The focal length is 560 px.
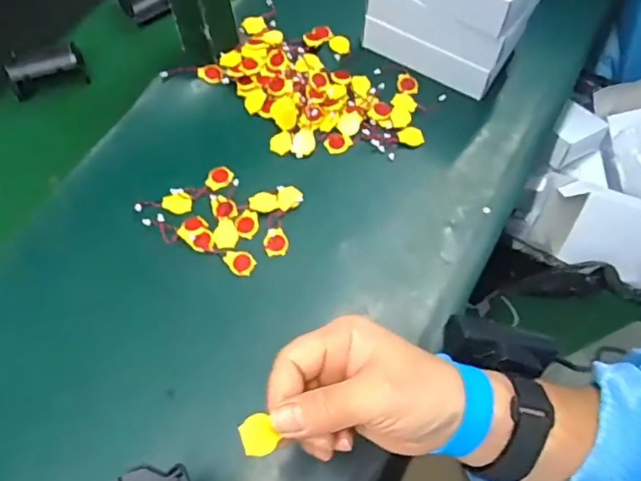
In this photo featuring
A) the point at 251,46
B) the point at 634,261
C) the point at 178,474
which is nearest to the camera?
the point at 178,474

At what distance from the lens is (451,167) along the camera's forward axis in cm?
51.4

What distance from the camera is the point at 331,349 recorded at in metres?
0.311

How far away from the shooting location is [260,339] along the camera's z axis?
45.0 cm

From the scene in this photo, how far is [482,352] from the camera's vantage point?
34.8 cm

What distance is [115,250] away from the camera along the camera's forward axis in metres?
0.462

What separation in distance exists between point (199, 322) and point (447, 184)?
0.822 feet

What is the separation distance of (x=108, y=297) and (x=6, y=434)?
0.390ft

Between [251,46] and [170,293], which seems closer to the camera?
[170,293]

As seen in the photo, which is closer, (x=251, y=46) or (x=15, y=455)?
(x=15, y=455)

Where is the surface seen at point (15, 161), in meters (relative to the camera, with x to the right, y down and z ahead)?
(-0.286, -0.074, 0.526)

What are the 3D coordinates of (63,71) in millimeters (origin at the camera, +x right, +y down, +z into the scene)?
(-251, -166, 547)

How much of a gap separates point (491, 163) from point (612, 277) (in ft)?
0.728

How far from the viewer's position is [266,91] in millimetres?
538

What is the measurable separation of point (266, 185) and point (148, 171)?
0.106 m

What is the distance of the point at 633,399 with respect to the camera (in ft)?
1.086

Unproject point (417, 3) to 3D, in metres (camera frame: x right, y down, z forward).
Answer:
(0.090, -0.219, 0.508)

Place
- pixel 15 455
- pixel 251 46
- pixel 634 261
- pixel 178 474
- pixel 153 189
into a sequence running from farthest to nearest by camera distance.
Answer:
pixel 634 261 > pixel 251 46 > pixel 153 189 > pixel 15 455 > pixel 178 474

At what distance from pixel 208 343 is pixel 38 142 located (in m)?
0.269

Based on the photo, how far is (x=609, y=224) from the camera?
2.047 feet

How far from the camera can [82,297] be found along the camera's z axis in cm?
44.6

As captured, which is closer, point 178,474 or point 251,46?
point 178,474

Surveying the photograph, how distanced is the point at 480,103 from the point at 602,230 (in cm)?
21.9
